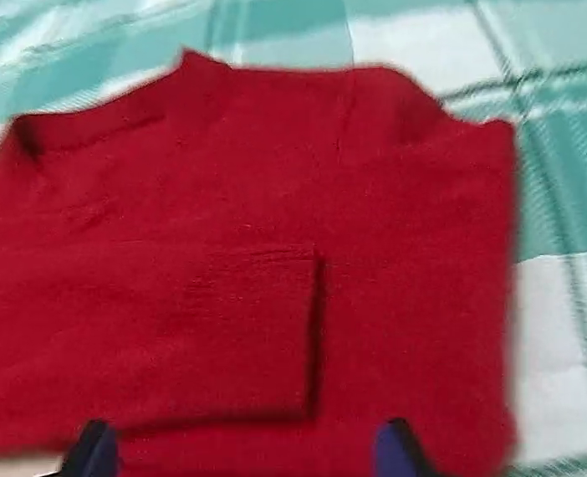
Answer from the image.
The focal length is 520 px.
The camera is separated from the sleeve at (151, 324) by 191 mm.
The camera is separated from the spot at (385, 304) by 170 mm.
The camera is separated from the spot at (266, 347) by 173 mm.
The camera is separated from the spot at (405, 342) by 159 mm.
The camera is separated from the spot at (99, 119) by 289 mm.
